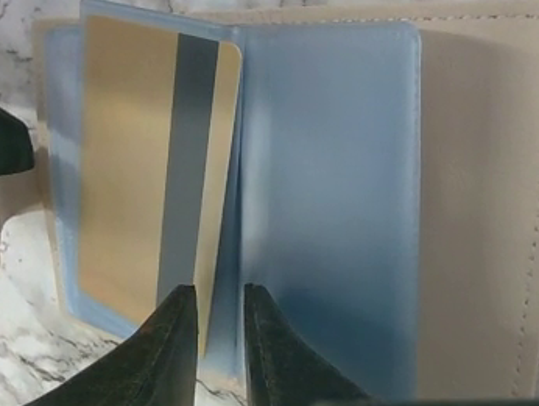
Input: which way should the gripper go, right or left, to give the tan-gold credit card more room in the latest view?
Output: right
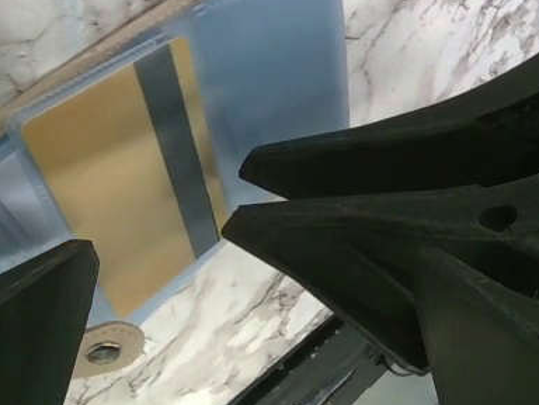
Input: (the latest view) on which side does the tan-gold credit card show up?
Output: left
